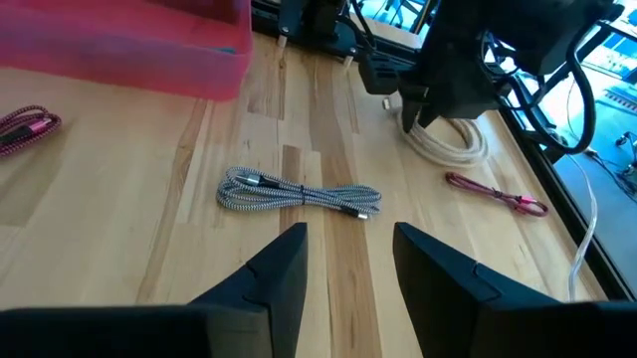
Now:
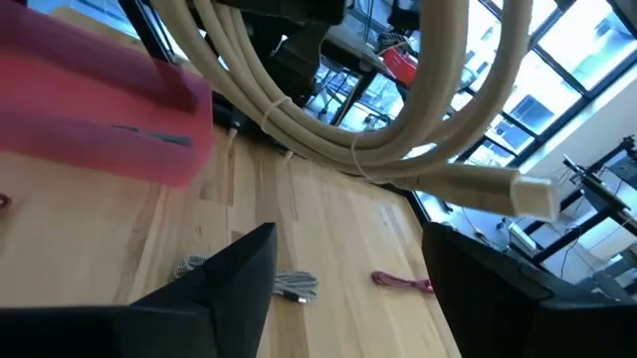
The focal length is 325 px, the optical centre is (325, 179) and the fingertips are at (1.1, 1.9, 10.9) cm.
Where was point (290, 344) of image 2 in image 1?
[348, 262]
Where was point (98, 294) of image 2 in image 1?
[146, 211]
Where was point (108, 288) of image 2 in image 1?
[156, 207]
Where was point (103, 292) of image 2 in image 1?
[151, 209]
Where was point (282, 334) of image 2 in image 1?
[339, 252]
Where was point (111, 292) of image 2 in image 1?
[159, 211]
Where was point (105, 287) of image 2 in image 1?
[152, 206]
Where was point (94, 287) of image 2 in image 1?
[142, 205]
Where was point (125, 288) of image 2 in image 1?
[173, 206]
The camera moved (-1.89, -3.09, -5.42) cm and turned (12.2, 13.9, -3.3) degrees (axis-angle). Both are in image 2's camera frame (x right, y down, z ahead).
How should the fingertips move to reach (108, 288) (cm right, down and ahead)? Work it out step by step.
Same point in image 1: (156, 207)
Lens distortion: small
Corrected for the turn = (156, 207) rotated by (-12.2, -13.9, 3.3) degrees = (23, 277)
Disparity in x = 23 - 108 = -85 px
Pixels from centre = 23 - 325 = -302 px
Depth = (focal length × move right - pixels from centre × move ahead) / disparity = (325 × (-1.89) - (-302) × (-5.42)) / (-85) = (-614.25 - 1636.84) / (-85) = -2251.09 / (-85) = 26.5 cm
Right of the camera ≈ -17.9 cm
Down from the camera ≈ 9.1 cm
From the fingertips = (right, down, depth) - fingertips = (-17.9, 9.1, 26.5) - (1.1, 1.9, 10.9) = (-19.0, 7.2, 15.6) cm
If I closed now, would that point be between the fingertips? no
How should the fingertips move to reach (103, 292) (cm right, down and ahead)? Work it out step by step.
Same point in image 1: (151, 209)
Lens distortion: small
Corrected for the turn = (151, 209) rotated by (-12.2, -13.9, 3.3) degrees = (15, 279)
Disparity in x = 15 - 103 = -88 px
Pixels from centre = 15 - 325 = -310 px
Depth = (focal length × move right - pixels from centre × move ahead) / disparity = (325 × (-1.89) - (-310) × (-5.42)) / (-88) = (-614.25 - 1680.2) / (-88) = -2294.45 / (-88) = 26.1 cm
Right of the camera ≈ -18.1 cm
Down from the camera ≈ 9.3 cm
From the fingertips = (right, down, depth) - fingertips = (-18.1, 9.3, 26.1) - (1.1, 1.9, 10.9) = (-19.2, 7.4, 15.2) cm
If I closed now, would that point be between the fingertips? no
